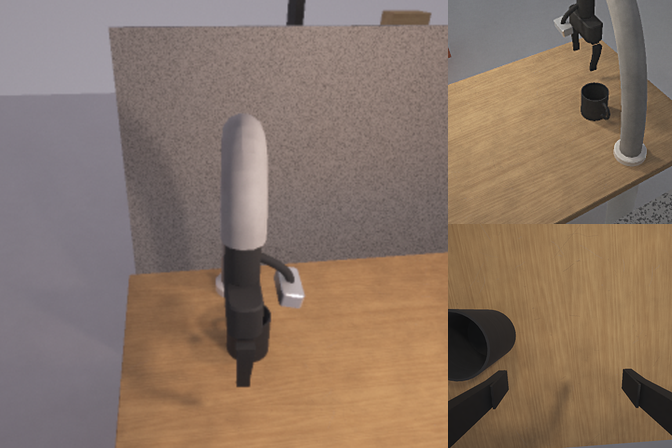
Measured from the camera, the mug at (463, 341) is 22.7 centimeters away.
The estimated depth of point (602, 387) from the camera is 25.5 centimeters.
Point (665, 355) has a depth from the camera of 24.1 centimeters.
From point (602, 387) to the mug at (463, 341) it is 25.1 centimeters.
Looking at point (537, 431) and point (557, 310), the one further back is point (537, 431).
